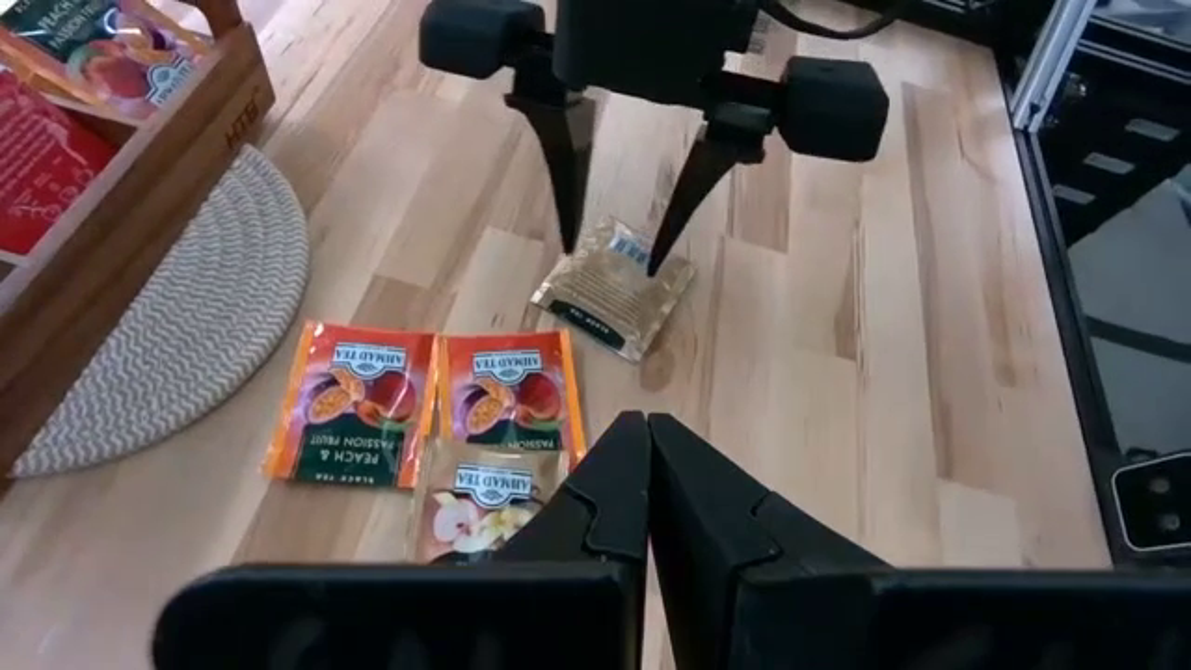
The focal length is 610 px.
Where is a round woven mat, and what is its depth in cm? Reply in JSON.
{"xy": [168, 319], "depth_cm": 27.0}
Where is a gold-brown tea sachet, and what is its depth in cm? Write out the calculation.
Pixel: (615, 294)
Endpoints: (566, 255), (668, 316)
Size in pixels = √((668 - 566)² + (316 - 255)²) = 119 px
True size ≈ 6.6 cm
Depth = focal length × true size / size in pixels = 610 × 6.6 / 119 = 33.8 cm
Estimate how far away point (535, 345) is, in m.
0.300
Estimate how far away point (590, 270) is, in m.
0.333
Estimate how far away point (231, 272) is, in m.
0.287
